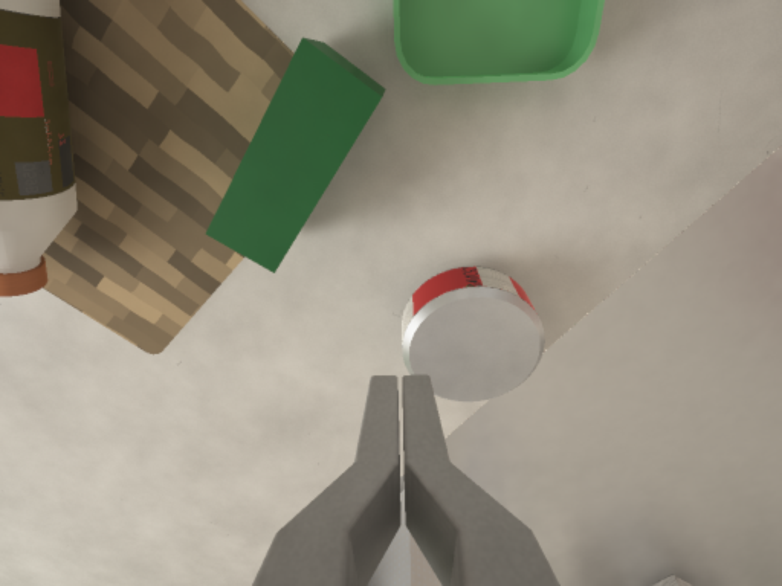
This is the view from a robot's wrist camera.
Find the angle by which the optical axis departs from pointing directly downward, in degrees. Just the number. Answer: 29
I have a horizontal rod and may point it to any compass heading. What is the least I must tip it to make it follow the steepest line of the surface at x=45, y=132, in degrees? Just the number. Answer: 80
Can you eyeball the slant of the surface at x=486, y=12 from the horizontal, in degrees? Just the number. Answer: 0
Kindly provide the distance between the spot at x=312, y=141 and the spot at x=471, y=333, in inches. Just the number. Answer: 5.3
